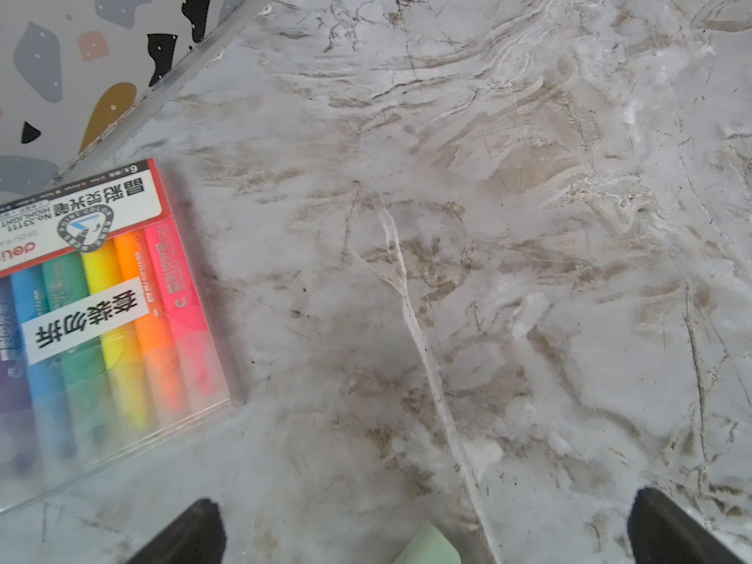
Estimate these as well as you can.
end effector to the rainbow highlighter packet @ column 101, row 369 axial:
0.083 m.
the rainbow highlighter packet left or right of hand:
Left.
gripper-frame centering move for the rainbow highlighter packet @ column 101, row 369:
0.140 m left and 0.023 m down.
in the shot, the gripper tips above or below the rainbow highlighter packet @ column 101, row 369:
Below.
